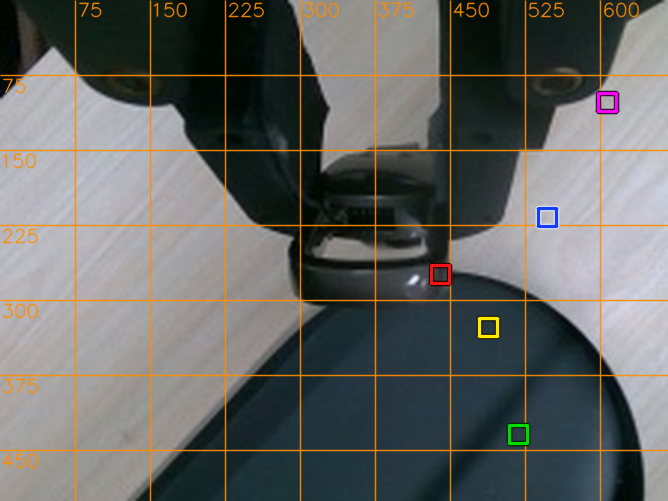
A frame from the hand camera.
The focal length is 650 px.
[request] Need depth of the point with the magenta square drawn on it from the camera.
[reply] About 264 mm.
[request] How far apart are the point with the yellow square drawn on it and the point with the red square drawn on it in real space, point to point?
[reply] About 182 mm.
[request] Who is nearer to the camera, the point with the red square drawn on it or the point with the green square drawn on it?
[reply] The point with the red square drawn on it.
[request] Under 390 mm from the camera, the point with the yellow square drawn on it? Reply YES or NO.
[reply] YES.
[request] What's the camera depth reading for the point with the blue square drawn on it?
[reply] About 264 mm.
